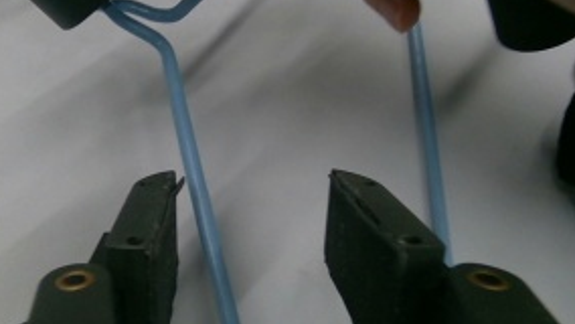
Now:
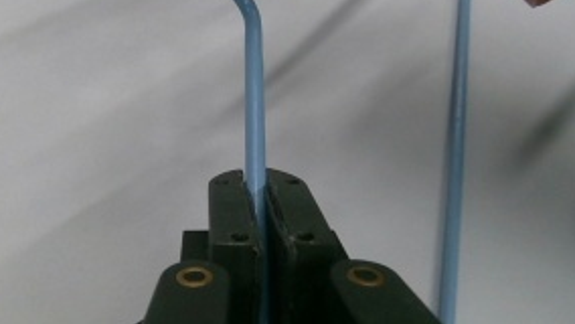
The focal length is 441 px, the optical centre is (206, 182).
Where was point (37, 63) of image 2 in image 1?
out of view
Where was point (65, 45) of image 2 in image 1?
[17, 60]
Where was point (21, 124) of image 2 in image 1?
out of view
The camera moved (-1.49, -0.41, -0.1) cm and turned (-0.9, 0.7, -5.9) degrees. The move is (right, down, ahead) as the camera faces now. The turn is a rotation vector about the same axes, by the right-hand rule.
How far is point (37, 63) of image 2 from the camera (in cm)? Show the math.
Match in image 1: out of view, so can't triangulate
Estimated depth ~ 15.2 cm
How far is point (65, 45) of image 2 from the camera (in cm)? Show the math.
Match in image 1: (17, 60)
Lens distortion: small
Corrected for the turn = (17, 60) rotated by (0.9, -0.7, 5.9) degrees = (24, 33)
Shift in x = 24 - 65 = -41 px
Pixels from centre = 24 - 206 = -182 px
Depth = (focal length * move right - pixels from centre * move ahead) / shift = (441 * (-1.49) - (-182) * (-0.1)) / (-41) = (-657.09 - 18.2) / (-41) = -675.29 / (-41) = 16.5 cm
